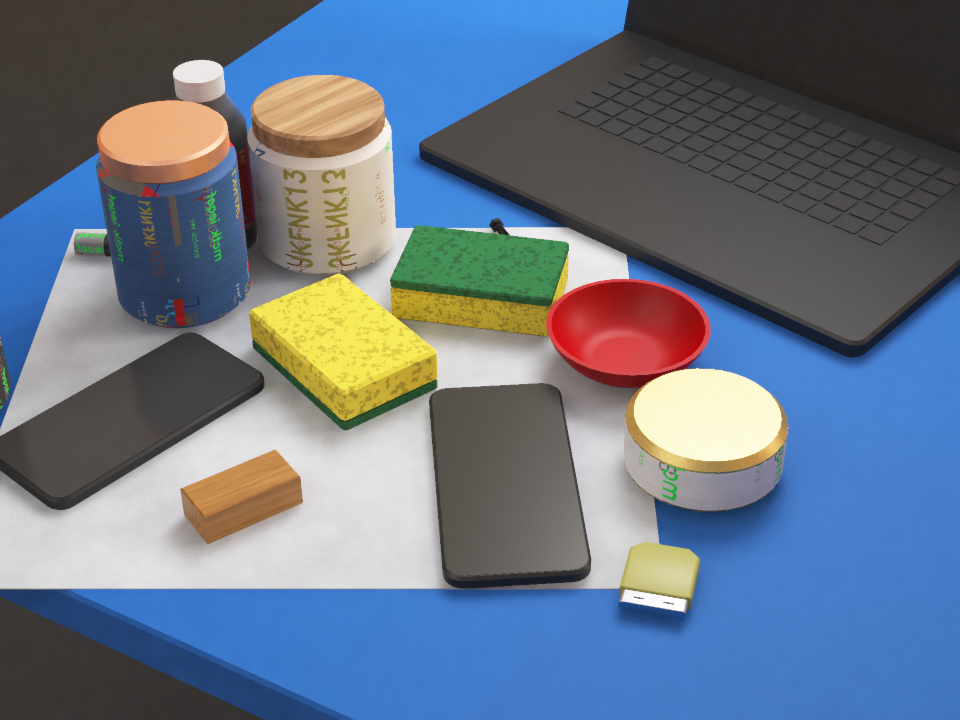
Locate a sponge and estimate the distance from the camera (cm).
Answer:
(479, 279), 98.4 cm

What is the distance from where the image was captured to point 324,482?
2.899 ft

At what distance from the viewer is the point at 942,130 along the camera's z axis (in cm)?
113.3

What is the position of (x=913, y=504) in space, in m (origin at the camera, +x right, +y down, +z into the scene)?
(0.226, 0.075, 0.867)

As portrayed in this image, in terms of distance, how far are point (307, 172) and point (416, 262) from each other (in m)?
0.084

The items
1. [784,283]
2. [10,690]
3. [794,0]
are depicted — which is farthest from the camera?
[10,690]

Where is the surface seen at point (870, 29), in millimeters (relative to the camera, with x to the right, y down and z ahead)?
(270, -228, 1148)

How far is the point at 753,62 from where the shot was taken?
47.91 inches

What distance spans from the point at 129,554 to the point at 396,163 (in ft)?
1.330

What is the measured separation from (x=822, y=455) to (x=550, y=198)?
0.283 meters

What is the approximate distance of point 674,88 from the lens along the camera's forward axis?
1206mm

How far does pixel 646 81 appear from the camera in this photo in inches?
47.83

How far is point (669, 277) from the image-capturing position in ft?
3.398

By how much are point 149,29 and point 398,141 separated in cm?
224.1

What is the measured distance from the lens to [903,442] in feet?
2.976

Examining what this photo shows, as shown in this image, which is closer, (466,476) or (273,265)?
(466,476)

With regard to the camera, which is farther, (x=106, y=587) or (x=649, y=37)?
(x=649, y=37)

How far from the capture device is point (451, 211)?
3.606 feet
